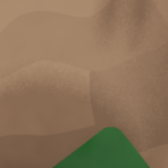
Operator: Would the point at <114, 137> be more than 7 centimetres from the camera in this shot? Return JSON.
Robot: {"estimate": true}
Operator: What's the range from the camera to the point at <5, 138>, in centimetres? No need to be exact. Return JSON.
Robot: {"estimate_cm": 16}
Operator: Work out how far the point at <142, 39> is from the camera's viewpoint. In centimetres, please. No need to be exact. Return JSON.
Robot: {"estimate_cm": 16}
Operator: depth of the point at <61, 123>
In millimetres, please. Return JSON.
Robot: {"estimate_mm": 162}
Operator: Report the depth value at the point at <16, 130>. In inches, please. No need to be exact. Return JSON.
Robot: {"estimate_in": 6}
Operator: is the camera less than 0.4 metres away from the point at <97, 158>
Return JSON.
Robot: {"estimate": true}
